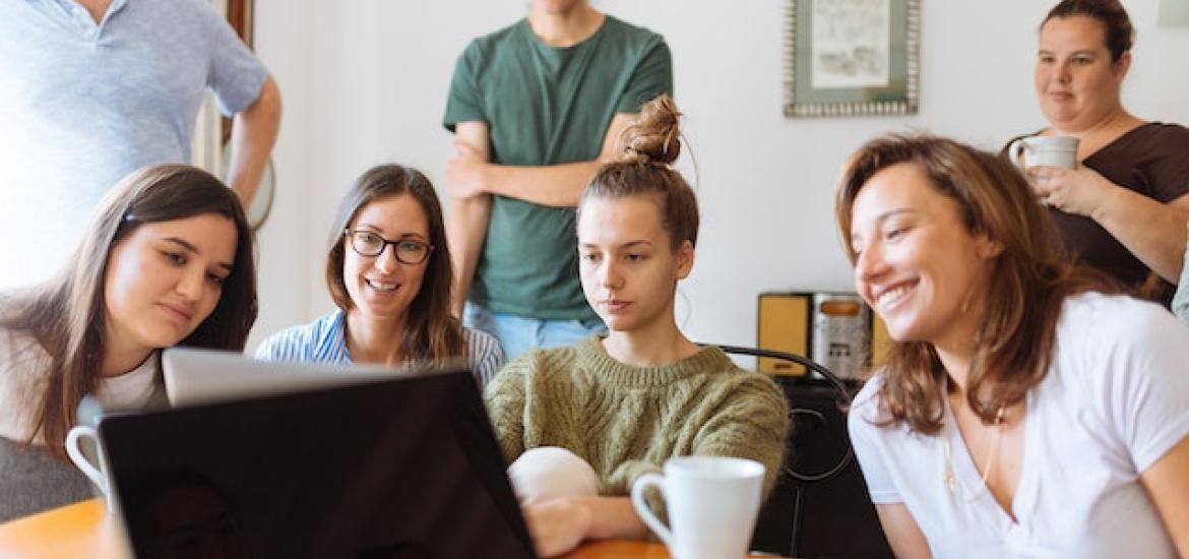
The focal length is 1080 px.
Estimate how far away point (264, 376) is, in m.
0.841
